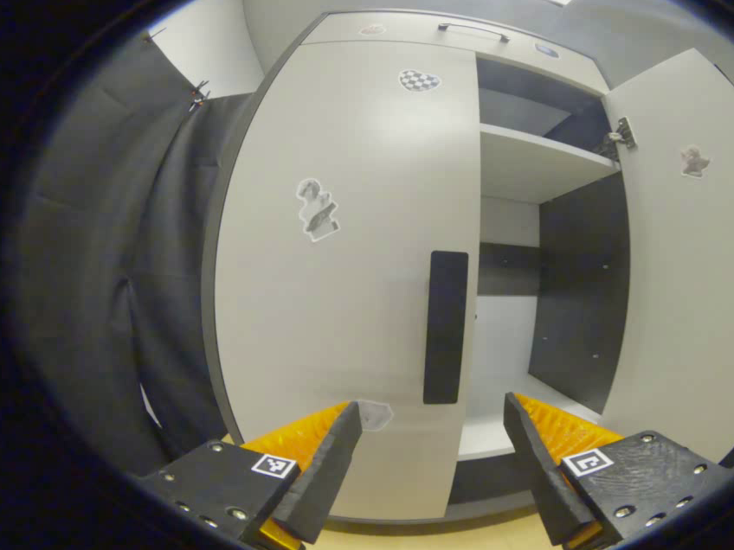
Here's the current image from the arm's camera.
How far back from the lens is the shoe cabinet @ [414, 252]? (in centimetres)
About 25 cm.
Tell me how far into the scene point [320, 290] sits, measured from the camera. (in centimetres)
25 cm or so.
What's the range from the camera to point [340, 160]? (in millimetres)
250 mm from the camera.
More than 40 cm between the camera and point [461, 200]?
No
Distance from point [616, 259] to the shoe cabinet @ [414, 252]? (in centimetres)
That's roughly 32 cm.
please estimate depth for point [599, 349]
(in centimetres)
I'd say 31 cm.
